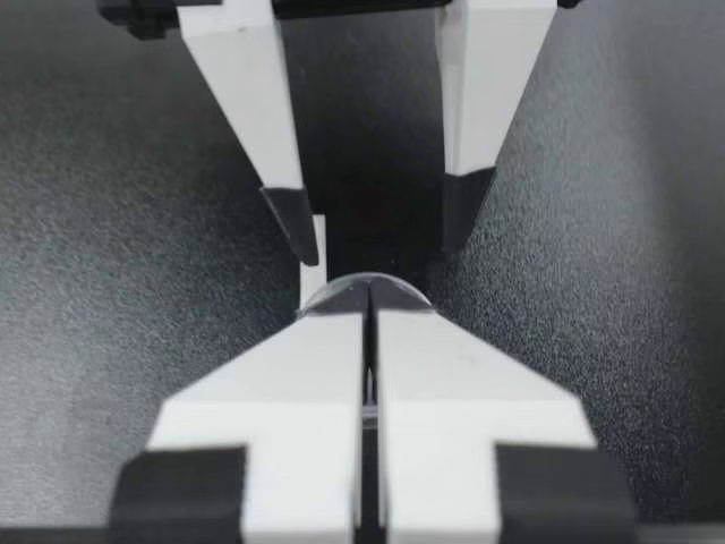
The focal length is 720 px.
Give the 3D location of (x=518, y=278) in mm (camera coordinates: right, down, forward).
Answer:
(55, -1, 250)

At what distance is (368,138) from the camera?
272 mm

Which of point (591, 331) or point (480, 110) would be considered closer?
point (480, 110)

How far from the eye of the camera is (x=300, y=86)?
282 millimetres

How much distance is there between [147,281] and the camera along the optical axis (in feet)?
0.824

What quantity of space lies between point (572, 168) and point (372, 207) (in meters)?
0.076

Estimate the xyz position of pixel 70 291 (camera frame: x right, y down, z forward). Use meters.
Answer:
(-0.100, 0.003, 0.250)

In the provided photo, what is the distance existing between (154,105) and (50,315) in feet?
0.298

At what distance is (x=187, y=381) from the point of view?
0.770 feet

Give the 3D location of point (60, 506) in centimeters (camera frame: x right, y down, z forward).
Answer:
(-9.0, 6.8, 21.8)

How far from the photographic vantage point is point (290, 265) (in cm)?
25.1

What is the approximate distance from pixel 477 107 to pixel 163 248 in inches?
5.25

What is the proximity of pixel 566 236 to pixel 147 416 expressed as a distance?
0.155 meters

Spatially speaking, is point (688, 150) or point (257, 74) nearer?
point (257, 74)

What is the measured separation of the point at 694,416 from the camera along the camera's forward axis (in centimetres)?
22.8

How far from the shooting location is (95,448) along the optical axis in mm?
226

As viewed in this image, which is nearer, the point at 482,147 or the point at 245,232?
the point at 482,147

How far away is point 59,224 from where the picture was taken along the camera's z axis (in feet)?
0.855

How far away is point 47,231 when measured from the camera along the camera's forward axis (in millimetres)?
259

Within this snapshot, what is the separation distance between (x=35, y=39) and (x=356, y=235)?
0.160 meters

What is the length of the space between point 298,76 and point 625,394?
0.169 metres
